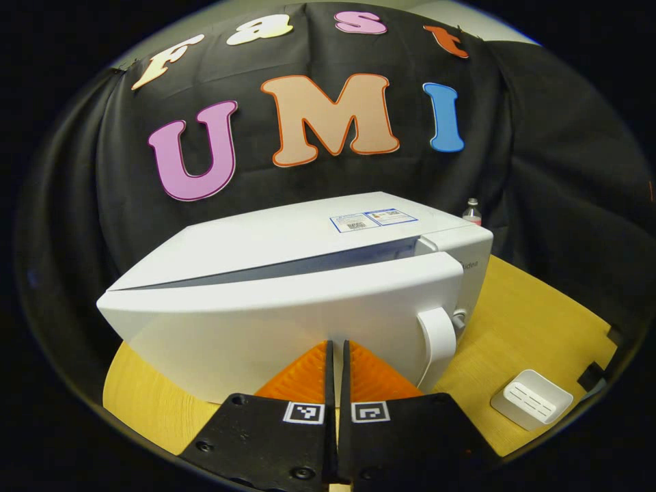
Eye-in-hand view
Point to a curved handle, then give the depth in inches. (x=438, y=339), 4.6 inches
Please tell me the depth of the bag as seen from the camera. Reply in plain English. I can't tell, because I don't see any bag.
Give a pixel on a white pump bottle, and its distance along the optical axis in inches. This photo doesn't show any white pump bottle.
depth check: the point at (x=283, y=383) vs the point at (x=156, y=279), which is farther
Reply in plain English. The point at (x=156, y=279), it's more distant.
